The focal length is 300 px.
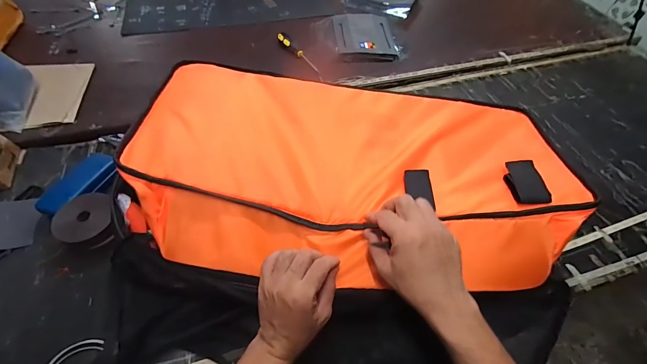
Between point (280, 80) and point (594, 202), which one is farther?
point (280, 80)

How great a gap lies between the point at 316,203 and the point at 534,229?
304mm

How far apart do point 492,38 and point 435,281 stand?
1.009 metres

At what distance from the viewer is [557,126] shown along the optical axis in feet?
2.530

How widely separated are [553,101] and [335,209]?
75.0 centimetres

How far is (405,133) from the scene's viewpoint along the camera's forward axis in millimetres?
525

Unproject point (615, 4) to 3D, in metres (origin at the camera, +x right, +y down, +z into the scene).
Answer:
(1.074, -0.652, 1.121)

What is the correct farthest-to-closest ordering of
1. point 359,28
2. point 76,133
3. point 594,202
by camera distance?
point 359,28
point 76,133
point 594,202

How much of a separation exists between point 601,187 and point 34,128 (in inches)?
49.47

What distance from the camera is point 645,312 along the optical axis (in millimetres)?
1230

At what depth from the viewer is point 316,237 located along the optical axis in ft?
1.487

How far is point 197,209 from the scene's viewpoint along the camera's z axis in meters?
0.414

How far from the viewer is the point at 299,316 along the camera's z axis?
1.202ft

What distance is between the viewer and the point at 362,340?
0.469 meters

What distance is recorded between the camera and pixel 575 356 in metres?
1.131

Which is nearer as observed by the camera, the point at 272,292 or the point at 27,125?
the point at 272,292

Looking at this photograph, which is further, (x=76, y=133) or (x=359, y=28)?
(x=359, y=28)

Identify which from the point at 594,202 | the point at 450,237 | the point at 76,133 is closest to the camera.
the point at 450,237

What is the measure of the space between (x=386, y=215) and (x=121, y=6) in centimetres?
114.4

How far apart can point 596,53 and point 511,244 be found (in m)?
0.971

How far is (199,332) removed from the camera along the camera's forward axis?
45.1cm

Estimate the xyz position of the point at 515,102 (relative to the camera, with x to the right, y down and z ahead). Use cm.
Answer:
(52.3, -21.6, 83.0)

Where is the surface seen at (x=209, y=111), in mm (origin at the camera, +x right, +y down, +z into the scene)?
(-186, -115, 495)
